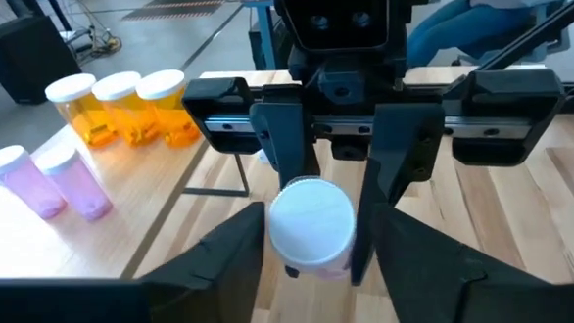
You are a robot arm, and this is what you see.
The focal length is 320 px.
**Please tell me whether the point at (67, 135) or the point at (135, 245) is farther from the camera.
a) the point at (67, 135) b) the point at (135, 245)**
a)

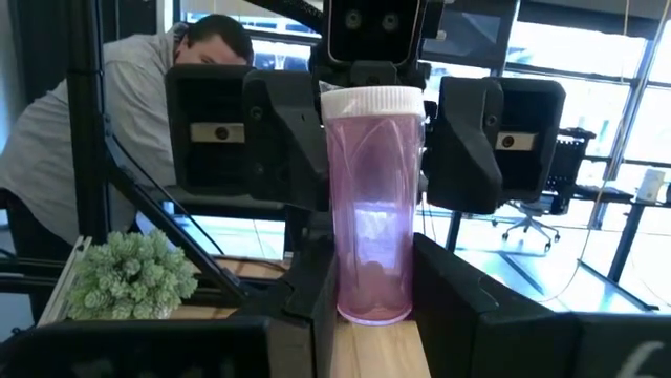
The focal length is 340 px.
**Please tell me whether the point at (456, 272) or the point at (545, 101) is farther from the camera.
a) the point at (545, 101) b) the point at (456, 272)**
a)

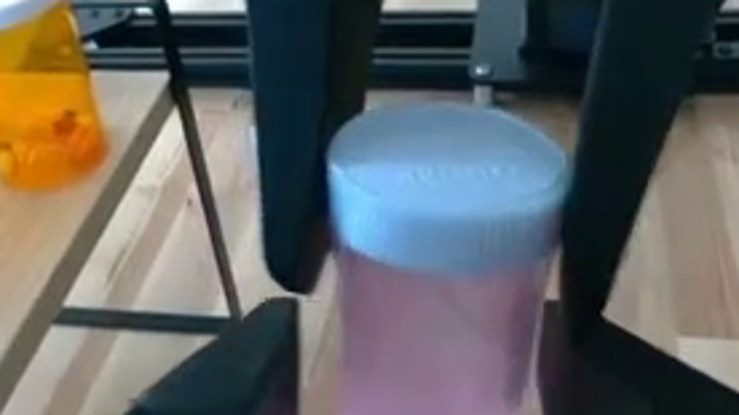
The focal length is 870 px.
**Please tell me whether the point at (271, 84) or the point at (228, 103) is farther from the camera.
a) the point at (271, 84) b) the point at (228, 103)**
b)

